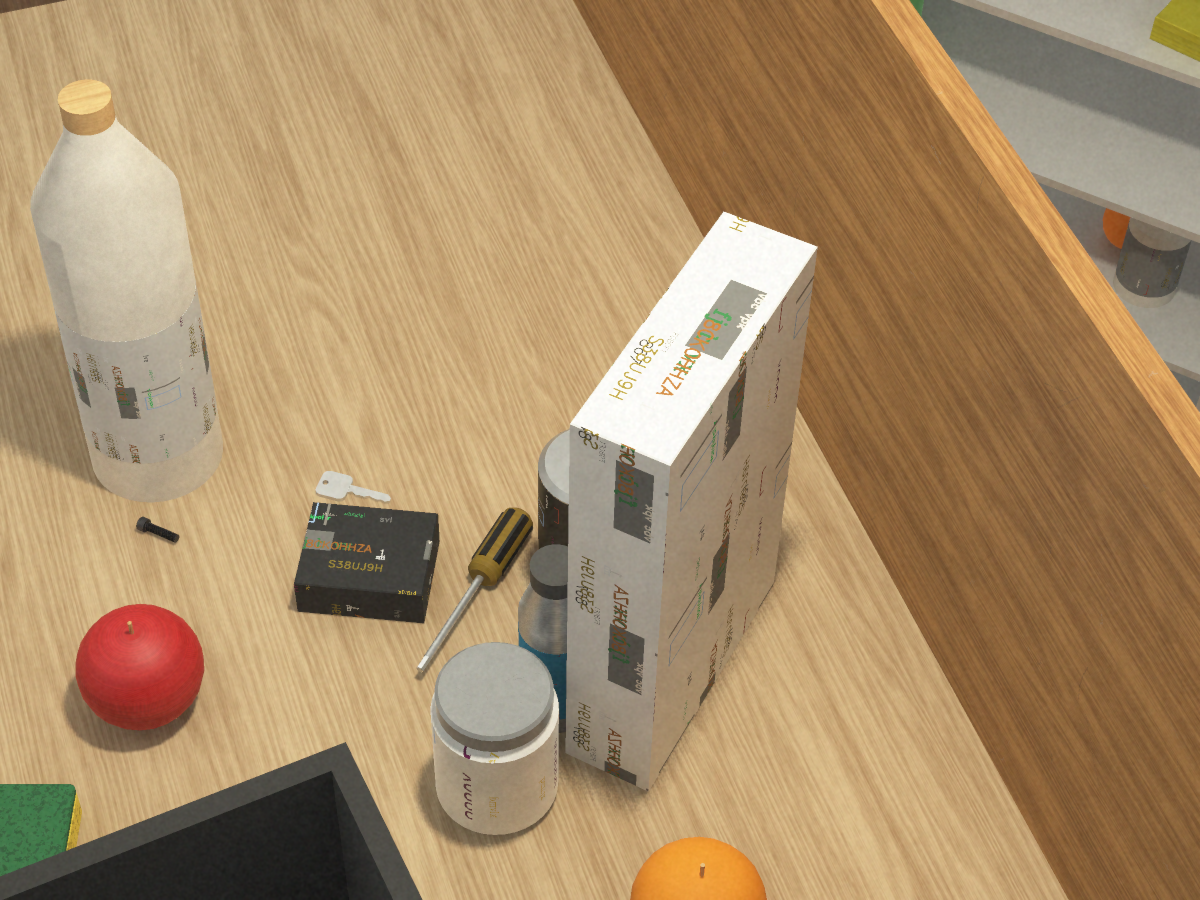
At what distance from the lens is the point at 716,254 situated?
119.3cm

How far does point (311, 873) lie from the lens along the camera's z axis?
1.138 m

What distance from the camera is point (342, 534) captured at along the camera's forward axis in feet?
4.635

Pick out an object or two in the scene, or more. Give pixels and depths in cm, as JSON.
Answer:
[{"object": "jar", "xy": [495, 738], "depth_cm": 123.0}, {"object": "box", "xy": [681, 495], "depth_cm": 113.8}]

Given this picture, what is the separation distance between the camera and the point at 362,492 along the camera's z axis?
1.471 m

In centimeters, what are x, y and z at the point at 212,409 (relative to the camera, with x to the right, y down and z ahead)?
(-25.4, -2.7, 145.2)

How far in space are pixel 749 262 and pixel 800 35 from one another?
0.744 feet

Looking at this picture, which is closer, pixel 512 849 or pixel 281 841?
pixel 281 841

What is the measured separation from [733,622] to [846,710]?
0.089m

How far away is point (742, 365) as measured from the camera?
3.773 feet

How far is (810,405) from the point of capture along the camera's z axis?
1.504 m

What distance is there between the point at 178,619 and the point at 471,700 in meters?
0.206

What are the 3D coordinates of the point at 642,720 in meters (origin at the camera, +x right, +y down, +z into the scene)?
(0.024, 0.156, 1.275)

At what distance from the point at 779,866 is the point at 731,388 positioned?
0.316 metres

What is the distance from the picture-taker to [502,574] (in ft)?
4.662

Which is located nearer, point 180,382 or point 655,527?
point 655,527

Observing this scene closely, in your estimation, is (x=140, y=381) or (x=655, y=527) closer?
(x=655, y=527)

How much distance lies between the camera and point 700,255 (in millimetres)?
1192
